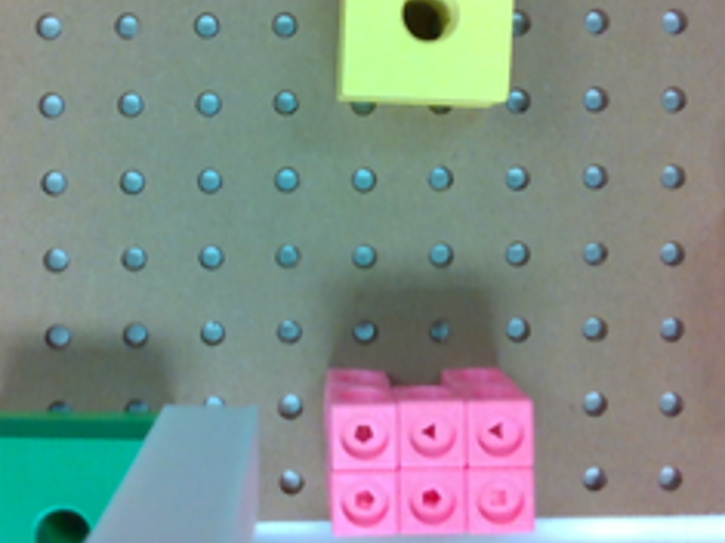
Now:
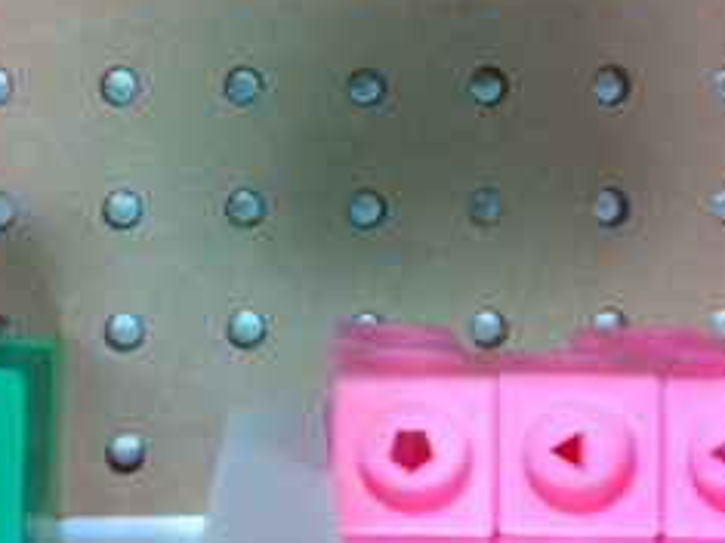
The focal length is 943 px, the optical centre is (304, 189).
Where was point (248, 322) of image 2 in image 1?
[291, 401]
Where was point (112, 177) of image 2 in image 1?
[207, 314]
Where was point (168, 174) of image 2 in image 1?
[241, 311]
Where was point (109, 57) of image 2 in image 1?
[205, 239]
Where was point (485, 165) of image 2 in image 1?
[439, 304]
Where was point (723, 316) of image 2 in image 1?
[589, 397]
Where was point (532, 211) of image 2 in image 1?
[468, 333]
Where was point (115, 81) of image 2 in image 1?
[208, 252]
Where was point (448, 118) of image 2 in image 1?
[416, 276]
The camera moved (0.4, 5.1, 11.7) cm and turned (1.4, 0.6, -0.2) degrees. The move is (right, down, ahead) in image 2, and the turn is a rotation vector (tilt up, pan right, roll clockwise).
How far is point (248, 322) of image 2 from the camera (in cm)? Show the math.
Match in image 1: (291, 401)
Lens distortion: small
With the camera's turn undone = (291, 401) rotated by (-1.4, -0.6, 0.2) degrees = (280, 425)
Shift in y = 425 - 322 = 103 px
Pixels from centre = 425 - 189 = 236 px
Depth = (focal length * move down - pixels from centre * move ahead) / shift = (943 * 5.1 - 236 * 11.7) / 103 = (4809.3 - 2761.2) / 103 = 2048.1 / 103 = 19.9 cm
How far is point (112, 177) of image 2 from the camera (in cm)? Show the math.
Match in image 1: (207, 314)
Lens distortion: small
With the camera's turn undone = (207, 314) rotated by (-1.4, -0.6, 0.2) degrees = (196, 337)
Shift in y = 337 - 177 = 160 px
Pixels from centre = 337 - 189 = 148 px
Depth = (focal length * move down - pixels from centre * move ahead) / shift = (943 * 5.1 - 148 * 11.7) / 160 = (4809.3 - 1731.6) / 160 = 3077.7 / 160 = 19.2 cm
